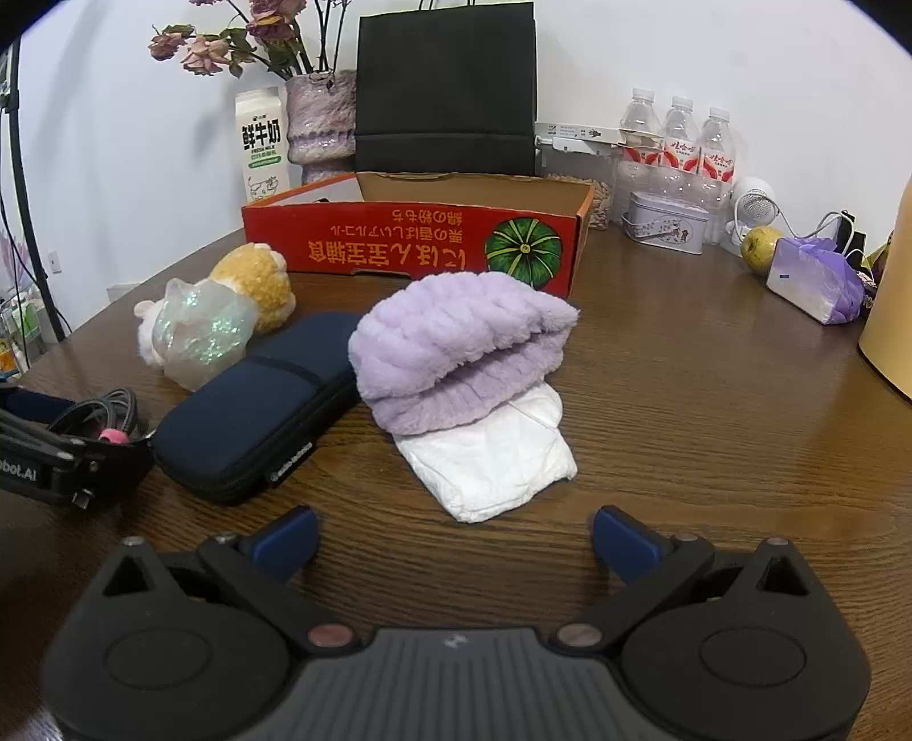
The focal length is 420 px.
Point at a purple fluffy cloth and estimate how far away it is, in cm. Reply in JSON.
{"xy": [451, 346], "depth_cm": 16.0}
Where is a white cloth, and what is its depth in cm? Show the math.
Location: (483, 469)
Opposite edges: (424, 483), (560, 434)
Apparent span = √((560 - 424)² + (483 - 434)²) = 145 px
Physical span ≈ 6.0 cm
Distance = focal length · physical span / apparent span = 420 · 6.0 / 145 = 17.4 cm
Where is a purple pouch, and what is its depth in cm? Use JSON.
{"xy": [809, 273], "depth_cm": 33.2}
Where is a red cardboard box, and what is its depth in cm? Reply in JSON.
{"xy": [365, 222], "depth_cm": 32.2}
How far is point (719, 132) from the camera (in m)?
0.435
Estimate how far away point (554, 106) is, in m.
0.512
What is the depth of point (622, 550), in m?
0.108
